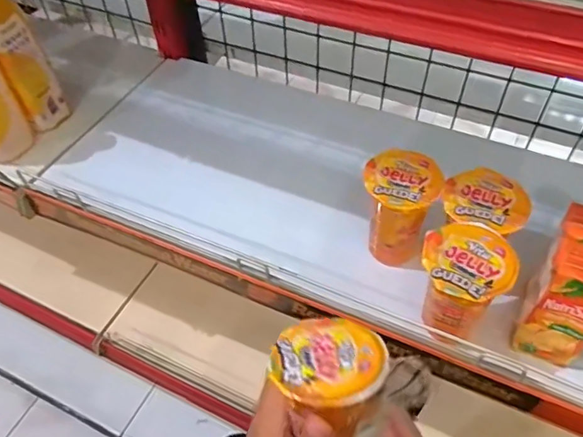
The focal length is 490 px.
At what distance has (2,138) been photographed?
0.611m

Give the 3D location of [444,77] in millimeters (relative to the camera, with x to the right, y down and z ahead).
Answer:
(194, -180, 629)

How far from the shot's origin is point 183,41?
30.02 inches

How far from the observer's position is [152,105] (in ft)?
2.190

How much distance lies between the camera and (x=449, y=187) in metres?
0.433

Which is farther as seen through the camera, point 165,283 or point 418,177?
point 165,283

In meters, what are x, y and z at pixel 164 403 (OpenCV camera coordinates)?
(-0.287, 0.419, 1.117)

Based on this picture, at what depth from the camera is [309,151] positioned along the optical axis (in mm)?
619

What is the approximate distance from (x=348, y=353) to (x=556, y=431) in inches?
23.27

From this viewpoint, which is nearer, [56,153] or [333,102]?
[56,153]

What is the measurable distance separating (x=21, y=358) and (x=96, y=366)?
0.561 feet

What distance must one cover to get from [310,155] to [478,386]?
0.321m

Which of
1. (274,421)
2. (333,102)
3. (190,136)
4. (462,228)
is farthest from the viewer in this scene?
(333,102)

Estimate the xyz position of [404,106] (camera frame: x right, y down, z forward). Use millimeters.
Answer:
(156, -155, 686)

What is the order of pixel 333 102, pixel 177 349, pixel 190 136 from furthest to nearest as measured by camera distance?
pixel 177 349, pixel 333 102, pixel 190 136

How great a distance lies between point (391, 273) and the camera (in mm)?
551

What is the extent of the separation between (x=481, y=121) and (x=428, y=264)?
1.101ft

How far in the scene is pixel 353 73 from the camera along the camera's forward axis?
68.7cm

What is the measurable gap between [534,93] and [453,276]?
33.3cm

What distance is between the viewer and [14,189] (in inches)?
23.48

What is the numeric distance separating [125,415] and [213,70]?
83.3cm

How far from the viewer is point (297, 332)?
322 millimetres
